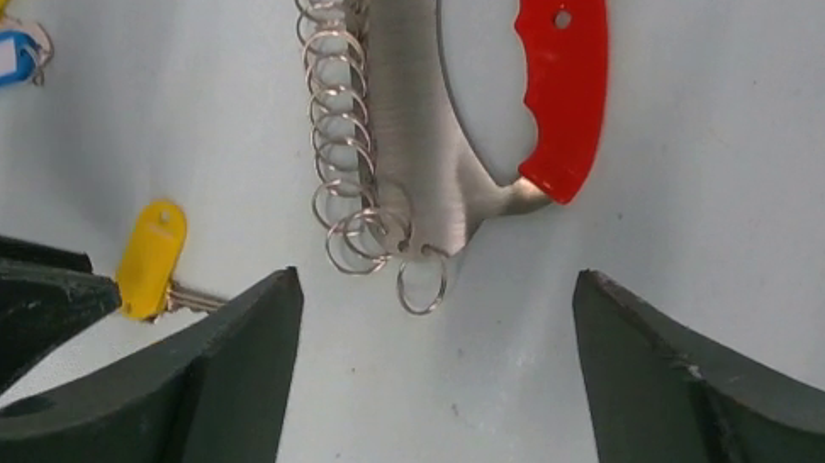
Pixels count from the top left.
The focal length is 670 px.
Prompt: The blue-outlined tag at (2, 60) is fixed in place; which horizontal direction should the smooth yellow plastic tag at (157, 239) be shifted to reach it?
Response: Left.

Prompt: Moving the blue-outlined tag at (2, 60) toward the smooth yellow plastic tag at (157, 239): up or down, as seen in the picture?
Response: Down.

